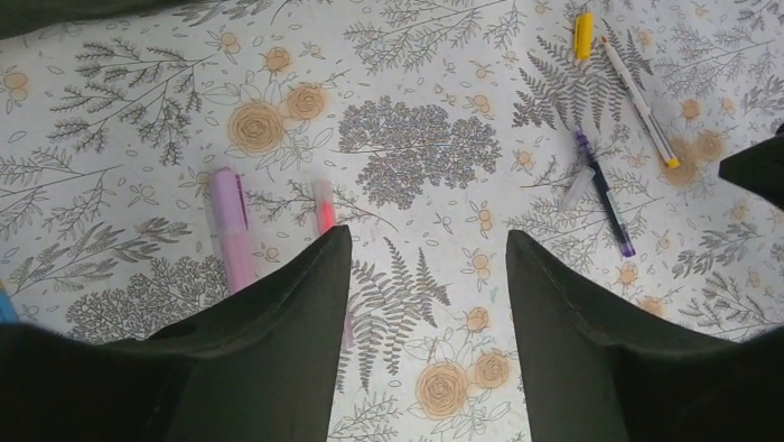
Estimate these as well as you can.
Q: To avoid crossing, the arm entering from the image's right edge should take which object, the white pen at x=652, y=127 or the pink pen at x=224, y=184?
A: the white pen
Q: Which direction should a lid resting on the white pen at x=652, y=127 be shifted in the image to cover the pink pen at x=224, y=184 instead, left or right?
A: left
